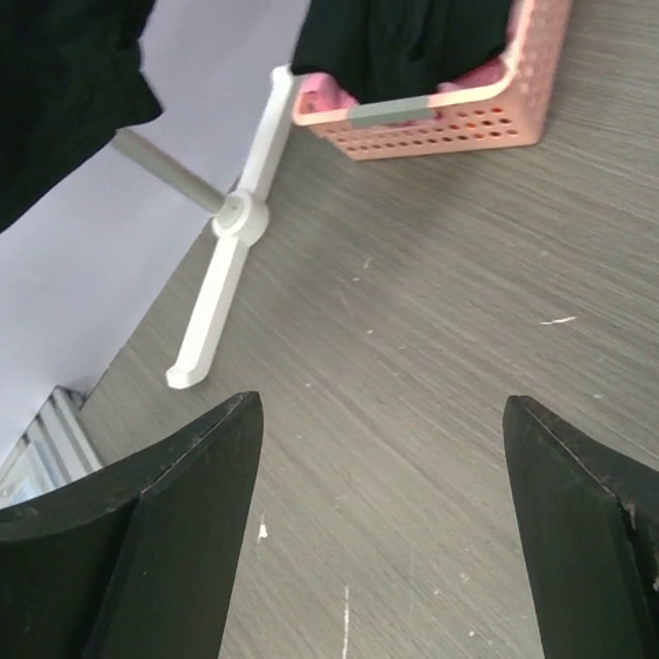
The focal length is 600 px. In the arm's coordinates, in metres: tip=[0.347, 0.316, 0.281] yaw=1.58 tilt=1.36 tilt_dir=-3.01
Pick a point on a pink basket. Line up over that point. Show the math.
Pink basket: pixel (481, 117)
Going straight down, the gripper lands at: (609, 533)
Gap right in the picture ≈ -0.033 m
Gap up in the picture ≈ 0.301 m
Picture right, in the arm's axes = (cos(yaw), sin(yaw)) = (cos(1.58), sin(1.58)) = (-0.009, 1.000)
Picture up, in the arm's axes = (-sin(yaw), cos(yaw)) = (-1.000, -0.009)
Move = gap right × picture right + gap up × picture up = -0.033 × (-0.009, 1.000) + 0.301 × (-1.000, -0.009) = (-0.301, -0.036) m
Target = tip + move = (0.347, 0.316) + (-0.301, -0.036) = (0.046, 0.280) m
Distance to move = √((-0.301)² + (-0.036)²) = 0.303 m
Lined up to begin with (within 0.02 m)? 0.303 ≥ 0.02, so no
